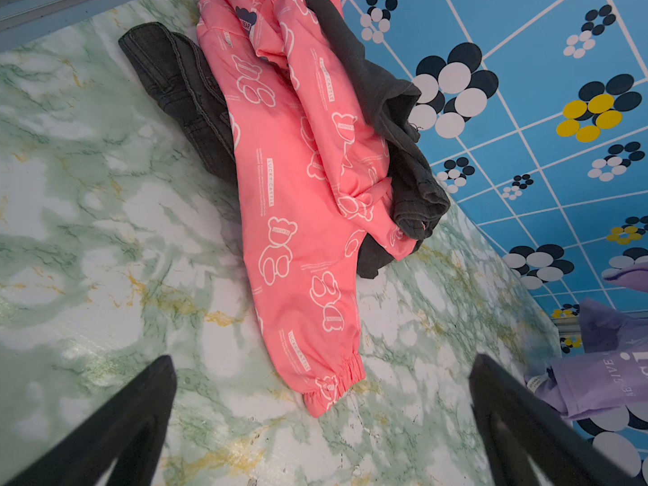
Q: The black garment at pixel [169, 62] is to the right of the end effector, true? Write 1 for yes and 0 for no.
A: 0
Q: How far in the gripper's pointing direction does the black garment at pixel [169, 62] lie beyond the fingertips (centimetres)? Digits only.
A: 25.9
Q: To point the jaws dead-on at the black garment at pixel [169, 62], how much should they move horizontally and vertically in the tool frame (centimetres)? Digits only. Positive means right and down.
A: (-14.1, -6.9)
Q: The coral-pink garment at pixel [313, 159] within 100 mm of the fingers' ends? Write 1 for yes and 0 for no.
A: 0
